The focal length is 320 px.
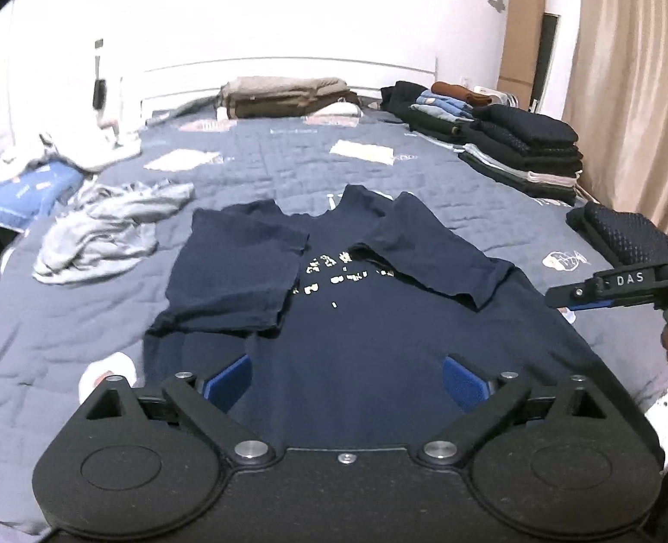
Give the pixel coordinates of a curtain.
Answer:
(628,102)

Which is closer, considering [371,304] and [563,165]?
[371,304]

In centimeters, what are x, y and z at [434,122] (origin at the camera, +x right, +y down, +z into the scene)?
(39.8, -60.1, 115.4)

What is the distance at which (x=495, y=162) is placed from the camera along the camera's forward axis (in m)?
0.850

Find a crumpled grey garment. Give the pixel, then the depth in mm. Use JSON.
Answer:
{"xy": [110, 227], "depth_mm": 395}

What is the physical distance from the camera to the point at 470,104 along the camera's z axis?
1.066 metres

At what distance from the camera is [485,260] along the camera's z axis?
0.437 m

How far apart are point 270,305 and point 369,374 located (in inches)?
4.49

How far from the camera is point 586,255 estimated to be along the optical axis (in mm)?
520

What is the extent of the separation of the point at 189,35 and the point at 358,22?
3.158 ft

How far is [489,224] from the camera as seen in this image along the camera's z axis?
23.20 inches

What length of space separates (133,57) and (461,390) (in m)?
2.097

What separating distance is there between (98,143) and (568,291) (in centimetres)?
128.9

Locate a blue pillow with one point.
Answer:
(32, 192)

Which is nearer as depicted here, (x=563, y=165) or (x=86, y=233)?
(x=86, y=233)

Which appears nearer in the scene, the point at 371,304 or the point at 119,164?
the point at 371,304

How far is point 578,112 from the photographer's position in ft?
4.173

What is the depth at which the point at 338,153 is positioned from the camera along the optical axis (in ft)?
2.991

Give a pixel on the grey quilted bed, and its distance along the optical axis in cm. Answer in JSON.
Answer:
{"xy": [295, 166], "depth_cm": 78.5}

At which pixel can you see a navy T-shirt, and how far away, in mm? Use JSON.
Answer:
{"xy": [338, 335], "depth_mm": 309}

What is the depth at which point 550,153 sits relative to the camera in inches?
27.88

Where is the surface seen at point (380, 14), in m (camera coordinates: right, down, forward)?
(0.255, -1.530, 1.443)
